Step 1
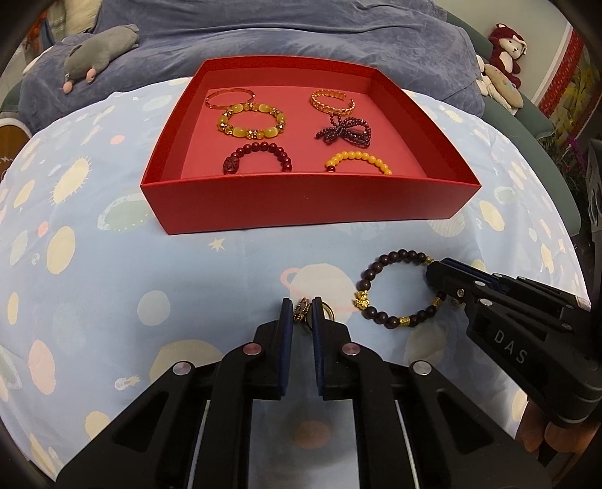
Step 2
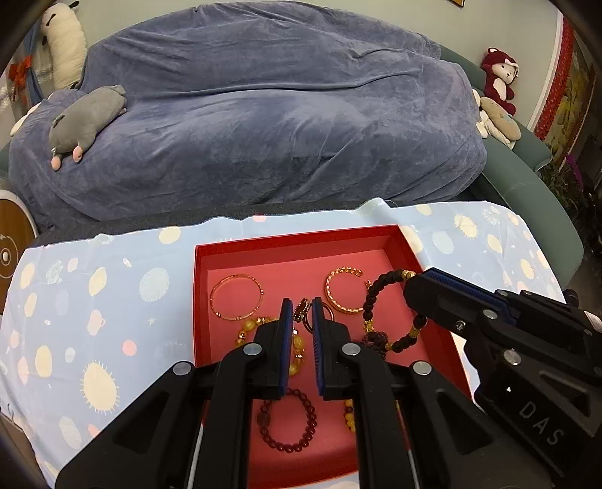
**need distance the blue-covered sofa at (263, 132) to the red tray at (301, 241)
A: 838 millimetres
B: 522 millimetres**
B

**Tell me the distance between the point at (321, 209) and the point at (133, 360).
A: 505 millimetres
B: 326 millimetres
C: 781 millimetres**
B

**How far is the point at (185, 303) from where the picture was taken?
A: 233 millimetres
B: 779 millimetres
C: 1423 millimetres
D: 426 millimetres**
A

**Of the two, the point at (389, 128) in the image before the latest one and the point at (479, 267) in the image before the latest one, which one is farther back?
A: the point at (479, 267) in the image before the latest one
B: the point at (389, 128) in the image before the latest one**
B

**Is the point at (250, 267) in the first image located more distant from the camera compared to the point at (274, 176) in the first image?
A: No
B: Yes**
B

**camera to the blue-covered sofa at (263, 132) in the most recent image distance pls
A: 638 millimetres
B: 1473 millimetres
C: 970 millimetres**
A

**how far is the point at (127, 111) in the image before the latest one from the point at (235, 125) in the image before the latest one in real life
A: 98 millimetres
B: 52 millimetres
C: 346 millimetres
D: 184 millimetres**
D

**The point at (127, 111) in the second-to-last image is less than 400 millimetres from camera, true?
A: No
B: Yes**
B

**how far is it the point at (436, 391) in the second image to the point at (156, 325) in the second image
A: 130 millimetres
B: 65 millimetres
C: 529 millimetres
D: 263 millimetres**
D

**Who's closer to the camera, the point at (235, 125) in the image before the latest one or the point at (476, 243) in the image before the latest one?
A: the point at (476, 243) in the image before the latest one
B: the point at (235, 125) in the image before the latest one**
A

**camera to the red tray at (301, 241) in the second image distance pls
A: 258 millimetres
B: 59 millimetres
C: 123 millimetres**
A

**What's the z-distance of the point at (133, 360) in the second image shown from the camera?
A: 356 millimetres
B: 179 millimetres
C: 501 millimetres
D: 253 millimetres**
B

